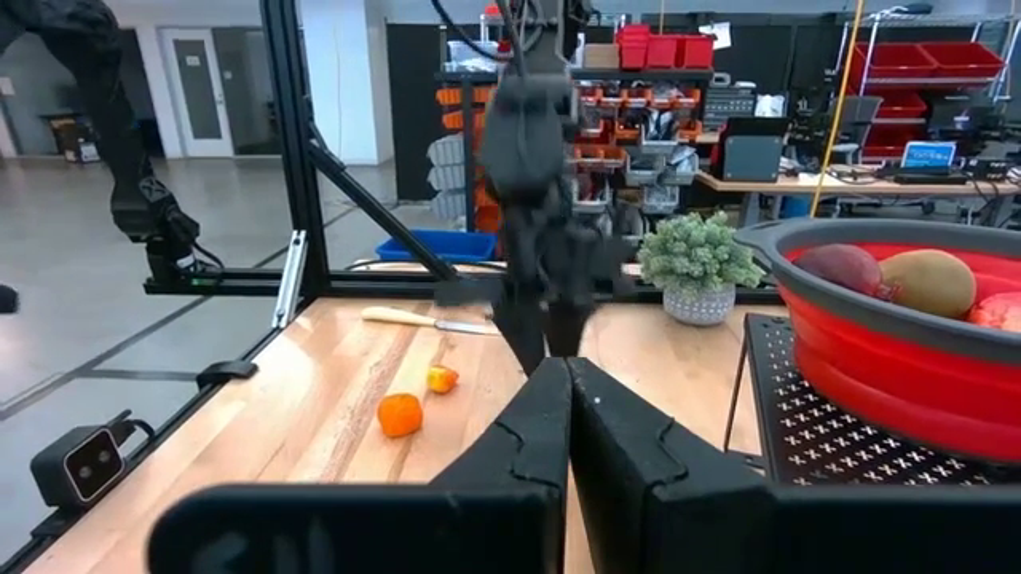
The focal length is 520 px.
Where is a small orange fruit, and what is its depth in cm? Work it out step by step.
Pixel: (399, 413)
Endpoints: (377, 416), (421, 416)
Apparent span = 421 - 377 = 44 px
Real span ≈ 4.1 cm
Depth = focal length × real span / apparent span = 520 × 4.1 / 44 = 48.5 cm
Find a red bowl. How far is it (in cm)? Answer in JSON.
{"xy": [916, 369], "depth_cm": 22.5}
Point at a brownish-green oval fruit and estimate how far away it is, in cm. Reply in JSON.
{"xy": [927, 278], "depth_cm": 28.6}
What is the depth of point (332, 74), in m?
4.907
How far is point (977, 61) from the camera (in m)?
4.048
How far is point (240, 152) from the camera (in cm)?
509.9
